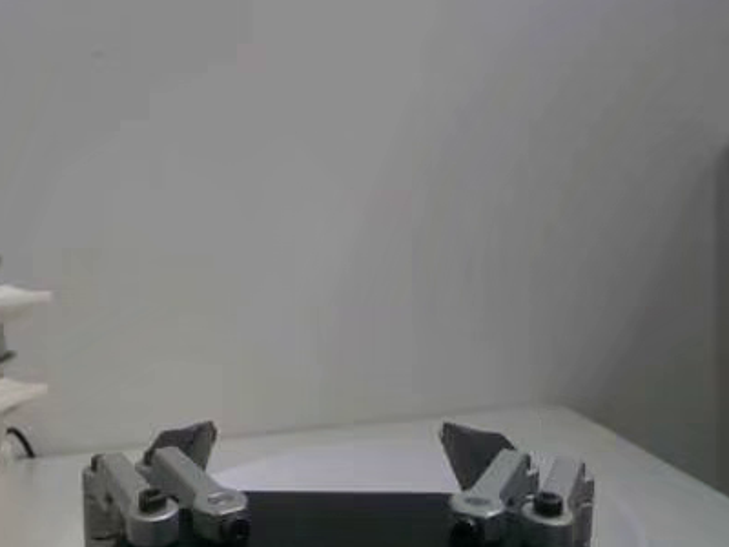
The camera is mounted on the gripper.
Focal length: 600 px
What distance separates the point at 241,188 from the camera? From the viewpoint of this photo, the point at 241,188 is 682 millimetres away.
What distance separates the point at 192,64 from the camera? From the viewpoint of this photo, the point at 192,64 is 674 millimetres away.
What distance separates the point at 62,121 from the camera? From the viewpoint of this photo, the point at 62,121 is 665 millimetres away.
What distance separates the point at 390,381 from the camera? From the viewpoint of this photo, the point at 390,381 is 703 millimetres away.
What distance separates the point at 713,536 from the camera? From the viewpoint of this photo, the point at 713,536 is 387 millimetres away.
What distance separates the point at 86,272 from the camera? From the viewpoint of this photo, the point at 86,272 is 671 millimetres away.
